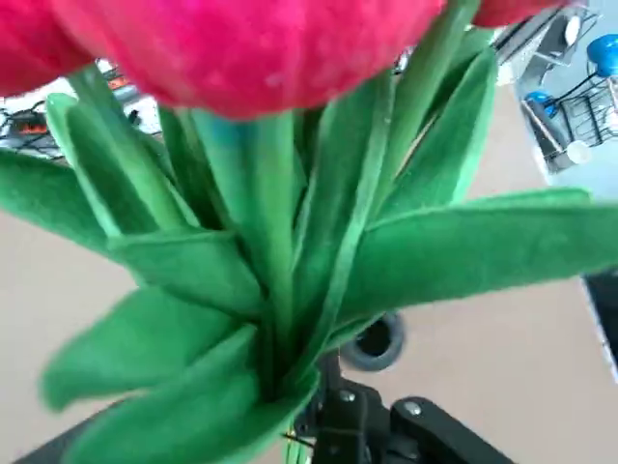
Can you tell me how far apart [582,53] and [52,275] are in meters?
1.984

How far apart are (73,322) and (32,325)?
6.5 centimetres

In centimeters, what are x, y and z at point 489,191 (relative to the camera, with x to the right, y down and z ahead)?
(34.3, -8.5, 72.0)

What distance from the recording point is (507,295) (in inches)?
27.51

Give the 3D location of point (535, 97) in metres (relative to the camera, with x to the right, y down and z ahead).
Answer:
(0.937, -0.582, 1.552)

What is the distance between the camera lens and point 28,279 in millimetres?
621

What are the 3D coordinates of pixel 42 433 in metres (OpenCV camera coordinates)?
(-0.431, 0.316, 0.594)

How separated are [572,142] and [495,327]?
4.200ft

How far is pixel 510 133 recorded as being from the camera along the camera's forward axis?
744mm

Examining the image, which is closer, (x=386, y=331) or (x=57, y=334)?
(x=386, y=331)

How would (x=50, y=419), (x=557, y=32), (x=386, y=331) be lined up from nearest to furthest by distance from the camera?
1. (x=386, y=331)
2. (x=50, y=419)
3. (x=557, y=32)

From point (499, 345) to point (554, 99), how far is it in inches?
54.12

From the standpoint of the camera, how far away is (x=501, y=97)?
2.470ft

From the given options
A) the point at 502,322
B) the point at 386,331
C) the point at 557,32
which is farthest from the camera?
the point at 557,32

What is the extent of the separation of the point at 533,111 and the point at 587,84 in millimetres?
382

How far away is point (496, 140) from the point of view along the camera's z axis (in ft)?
2.422

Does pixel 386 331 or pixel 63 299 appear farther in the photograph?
pixel 63 299

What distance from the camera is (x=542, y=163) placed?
0.741 m

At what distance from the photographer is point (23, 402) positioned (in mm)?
597

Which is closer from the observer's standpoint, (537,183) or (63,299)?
(63,299)

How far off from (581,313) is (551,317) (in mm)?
62

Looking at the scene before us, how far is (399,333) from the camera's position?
479mm

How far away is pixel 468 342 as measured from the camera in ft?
2.233
